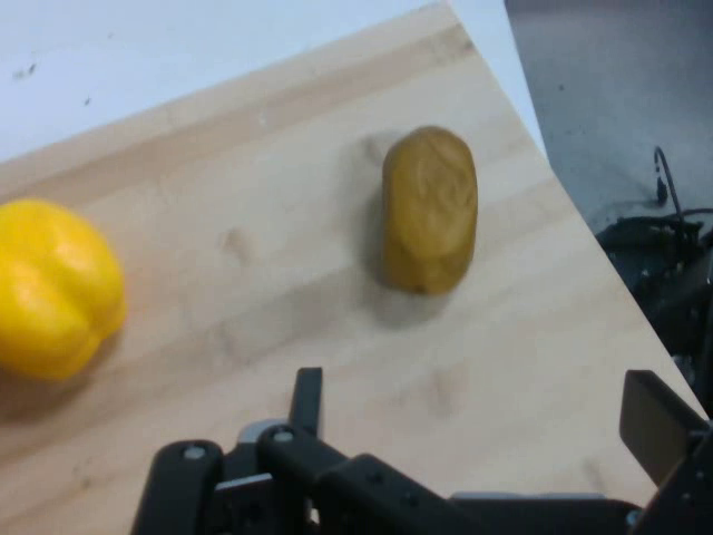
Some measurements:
### How far does the camera sit from the brown potato located at [430, 208]? Use a full sentence.
The distance between the lens and the brown potato located at [430, 208] is 32.7 centimetres.

### Which one is farther, camera-wise: the yellow bell pepper located at [51, 290] or the wooden cutting board located at [267, 278]? Use a full sentence.
Between the yellow bell pepper located at [51, 290] and the wooden cutting board located at [267, 278], the more distant from the lens is the wooden cutting board.

### Check which of pixel [176, 454] and pixel [510, 269] is farther from the camera. Use a full sentence.
Between pixel [510, 269] and pixel [176, 454], the one that lies farther from the camera is pixel [510, 269].

### What's the distance from my viewpoint to pixel [45, 237]? Use a full sentence.
Measured from the camera, pixel [45, 237] is 29.8 centimetres away.

### Please tell me the depth of pixel [160, 278] as seen from the camera. Use a full sentence.
The z-distance from the camera to pixel [160, 278] is 36.7 centimetres.

### Looking at this photo, what's the depth of pixel [670, 368]? Use a full sentence.
In camera coordinates, pixel [670, 368] has a depth of 36.5 centimetres.

### From the camera, how far is pixel [538, 372]? Use a full sentence.
Pixel [538, 372] appears at a camera distance of 36.0 centimetres.

